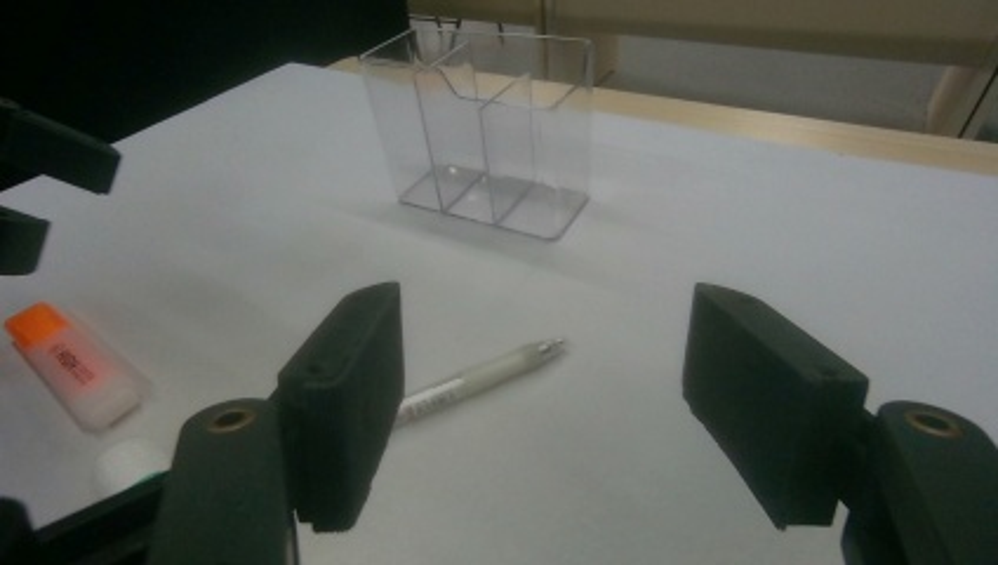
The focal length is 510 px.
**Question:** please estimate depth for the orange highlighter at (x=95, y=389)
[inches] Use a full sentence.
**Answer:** Relative to the camera, the orange highlighter at (x=95, y=389) sits at a depth of 9.7 inches.

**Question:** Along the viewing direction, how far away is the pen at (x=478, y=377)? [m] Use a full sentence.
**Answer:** The z-distance from the camera to the pen at (x=478, y=377) is 0.240 metres.

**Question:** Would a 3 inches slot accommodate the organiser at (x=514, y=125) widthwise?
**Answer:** no

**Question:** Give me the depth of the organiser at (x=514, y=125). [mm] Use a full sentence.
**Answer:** Seen from the camera, the organiser at (x=514, y=125) lies at a depth of 274 millimetres.

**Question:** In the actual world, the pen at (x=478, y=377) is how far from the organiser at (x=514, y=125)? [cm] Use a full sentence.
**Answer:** The pen at (x=478, y=377) and the organiser at (x=514, y=125) are 13.4 centimetres apart.

